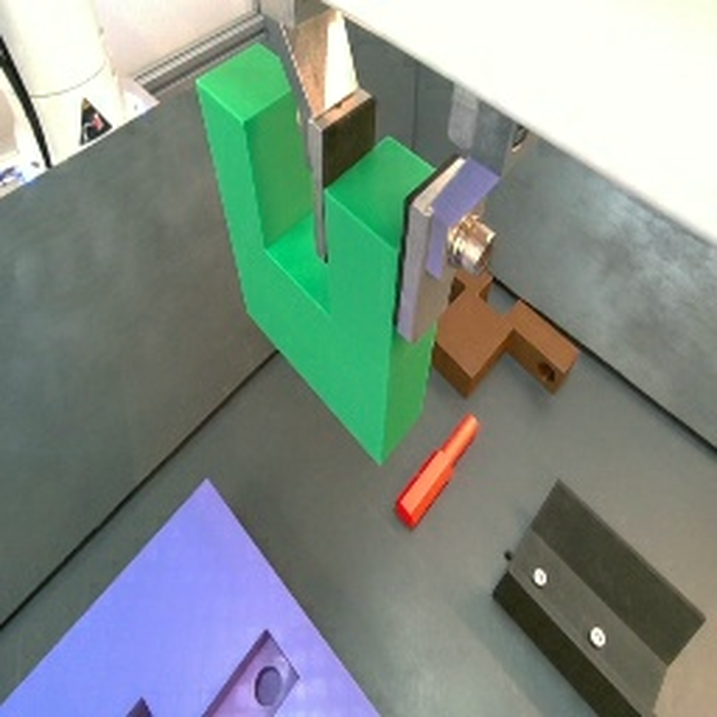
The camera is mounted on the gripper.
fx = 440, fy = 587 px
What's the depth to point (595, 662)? 29.3 centimeters
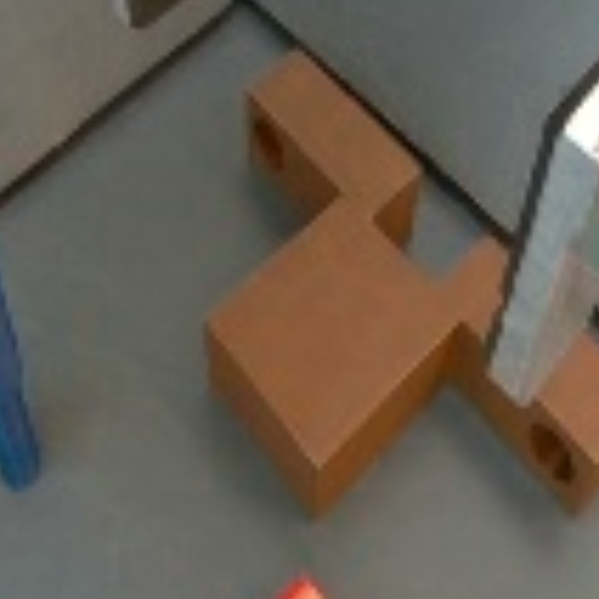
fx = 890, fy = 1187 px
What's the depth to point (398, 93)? 39.3 centimeters
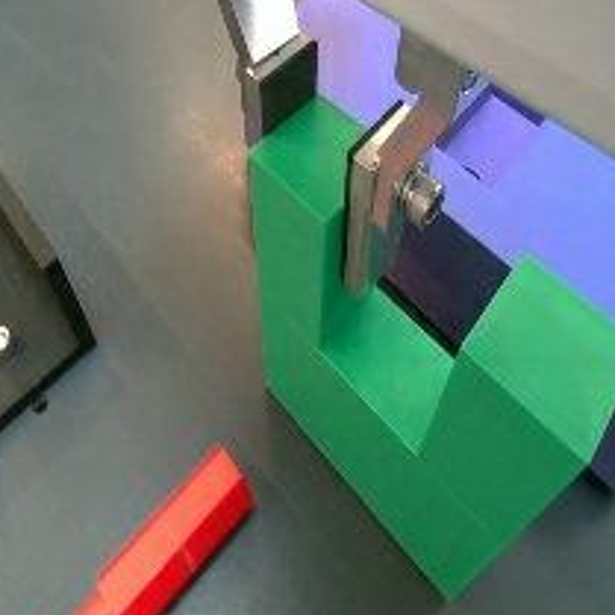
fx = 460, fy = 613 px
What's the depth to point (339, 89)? 21.8 centimeters
